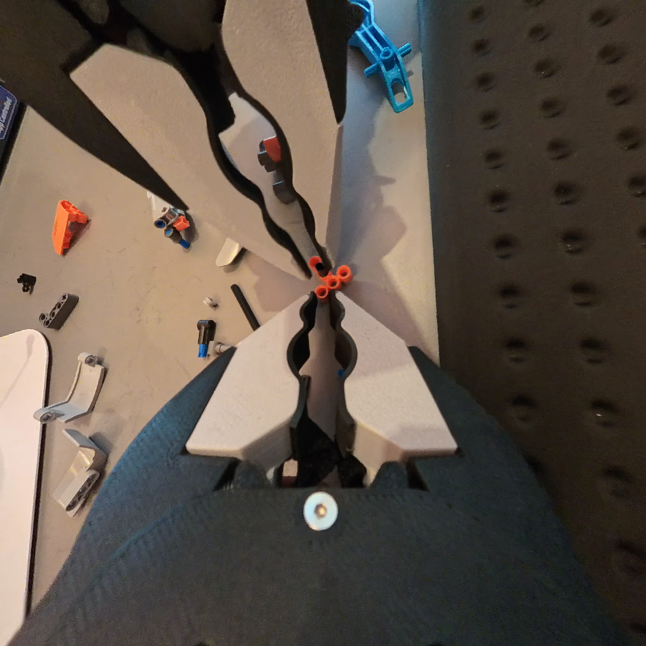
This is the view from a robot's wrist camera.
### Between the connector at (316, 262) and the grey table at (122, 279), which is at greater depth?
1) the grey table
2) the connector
1

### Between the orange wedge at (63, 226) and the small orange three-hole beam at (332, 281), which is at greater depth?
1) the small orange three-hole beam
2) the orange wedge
2

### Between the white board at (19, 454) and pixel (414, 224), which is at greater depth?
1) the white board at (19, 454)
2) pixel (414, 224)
1

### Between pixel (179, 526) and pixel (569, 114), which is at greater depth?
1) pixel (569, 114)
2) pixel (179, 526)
1

